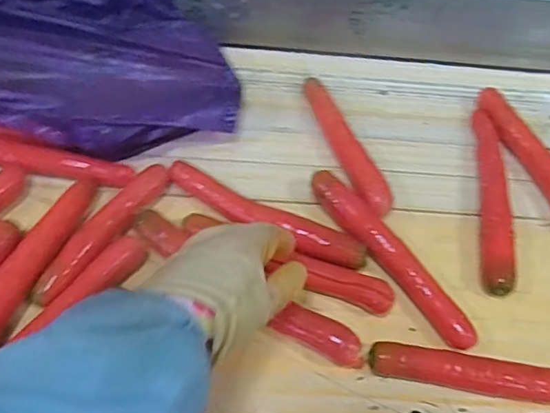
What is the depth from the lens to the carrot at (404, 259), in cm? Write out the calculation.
Edge pixels: (315, 172), (474, 346)
Real span parallel to the image plane ≈ 25.0 cm
Apparent span = √((474 - 315)² + (346 - 172)²) = 236 px
Focal length ≈ 540 px
Distance = focal length · real span / apparent span = 540 · 25.0 / 236 = 57.2 cm
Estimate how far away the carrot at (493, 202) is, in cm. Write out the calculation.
Edge pixels: (488, 116), (500, 297)
Real span parallel to the image plane ≈ 21.1 cm
Apparent span = √((500 - 488)² + (297 - 116)²) = 181 px
Distance = focal length · real span / apparent span = 540 · 21.1 / 181 = 63.0 cm
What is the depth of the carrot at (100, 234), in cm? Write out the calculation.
Edge pixels: (31, 297), (166, 168)
Real span parallel to the image plane ≈ 19.9 cm
Apparent span = √((166 - 31)² + (297 - 168)²) = 187 px
Distance = focal length · real span / apparent span = 540 · 19.9 / 187 = 57.5 cm
